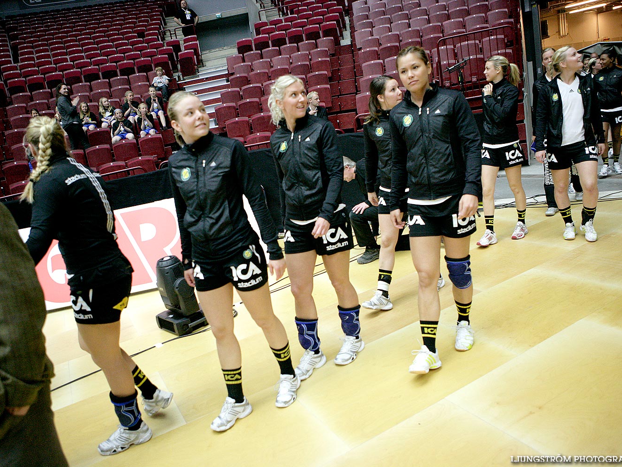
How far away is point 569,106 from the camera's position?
13.9ft

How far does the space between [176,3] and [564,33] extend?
14239 millimetres

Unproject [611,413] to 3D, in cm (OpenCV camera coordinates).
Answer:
(131, 79, 207)

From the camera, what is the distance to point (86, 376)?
348cm

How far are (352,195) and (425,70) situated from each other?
4.07 m

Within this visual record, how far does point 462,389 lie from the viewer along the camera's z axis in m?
2.41

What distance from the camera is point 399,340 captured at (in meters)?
3.15

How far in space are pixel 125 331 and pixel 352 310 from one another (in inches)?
94.0

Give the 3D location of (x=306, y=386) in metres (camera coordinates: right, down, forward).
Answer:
(-0.03, 0.91, 2.77)

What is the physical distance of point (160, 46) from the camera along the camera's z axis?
1400 cm

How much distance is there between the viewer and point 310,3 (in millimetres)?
14614

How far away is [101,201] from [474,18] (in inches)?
400

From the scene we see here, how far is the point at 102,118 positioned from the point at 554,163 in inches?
352

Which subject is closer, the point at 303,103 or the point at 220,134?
the point at 303,103

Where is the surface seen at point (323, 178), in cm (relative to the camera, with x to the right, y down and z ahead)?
(7, -32, 273)

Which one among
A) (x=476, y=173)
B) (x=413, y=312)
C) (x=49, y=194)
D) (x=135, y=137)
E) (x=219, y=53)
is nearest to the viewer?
(x=49, y=194)

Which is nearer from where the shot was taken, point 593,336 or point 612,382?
point 612,382

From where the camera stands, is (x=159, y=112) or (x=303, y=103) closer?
(x=303, y=103)

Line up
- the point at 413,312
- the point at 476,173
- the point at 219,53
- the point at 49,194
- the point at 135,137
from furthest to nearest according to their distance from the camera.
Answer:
the point at 219,53 → the point at 135,137 → the point at 413,312 → the point at 476,173 → the point at 49,194

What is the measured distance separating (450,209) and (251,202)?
1.07 metres

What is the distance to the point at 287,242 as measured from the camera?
281 centimetres

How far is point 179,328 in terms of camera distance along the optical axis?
392 cm

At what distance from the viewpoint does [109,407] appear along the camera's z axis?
116 inches
